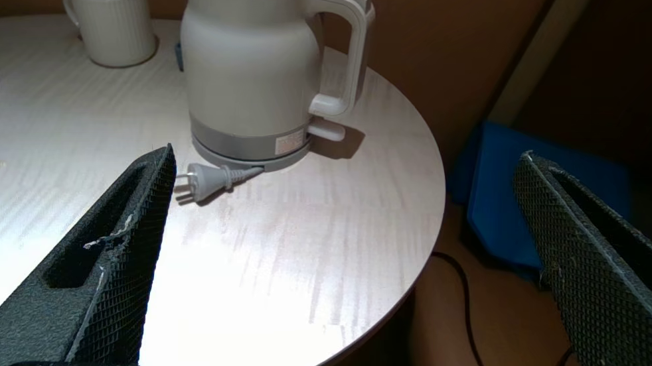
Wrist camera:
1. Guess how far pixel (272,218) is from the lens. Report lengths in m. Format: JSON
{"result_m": 0.403}
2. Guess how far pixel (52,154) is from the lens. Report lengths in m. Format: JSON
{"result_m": 0.447}
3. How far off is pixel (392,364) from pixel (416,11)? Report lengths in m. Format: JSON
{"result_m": 0.635}
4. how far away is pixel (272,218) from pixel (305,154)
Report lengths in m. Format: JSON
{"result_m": 0.094}
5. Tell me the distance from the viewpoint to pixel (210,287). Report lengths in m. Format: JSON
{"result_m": 0.350}
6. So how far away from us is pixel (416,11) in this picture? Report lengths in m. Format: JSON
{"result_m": 0.697}
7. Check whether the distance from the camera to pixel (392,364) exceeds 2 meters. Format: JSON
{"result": false}
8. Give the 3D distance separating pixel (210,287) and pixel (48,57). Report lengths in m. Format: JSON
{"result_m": 0.456}
